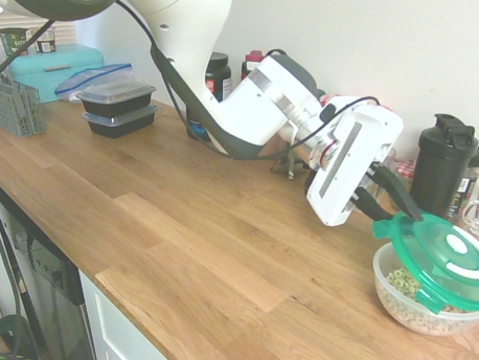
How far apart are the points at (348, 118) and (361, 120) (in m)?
0.020
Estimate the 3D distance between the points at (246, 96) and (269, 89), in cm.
3.6
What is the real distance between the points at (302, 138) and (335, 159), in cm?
6.0
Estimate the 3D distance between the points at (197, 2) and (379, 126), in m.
0.289
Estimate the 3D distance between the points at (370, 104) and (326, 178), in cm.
13.4
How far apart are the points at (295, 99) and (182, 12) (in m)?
0.236
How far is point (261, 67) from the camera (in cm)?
60.8
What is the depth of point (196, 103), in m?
0.549
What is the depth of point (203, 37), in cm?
47.3
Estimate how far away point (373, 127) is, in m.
0.561
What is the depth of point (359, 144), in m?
0.586
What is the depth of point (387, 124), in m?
0.544
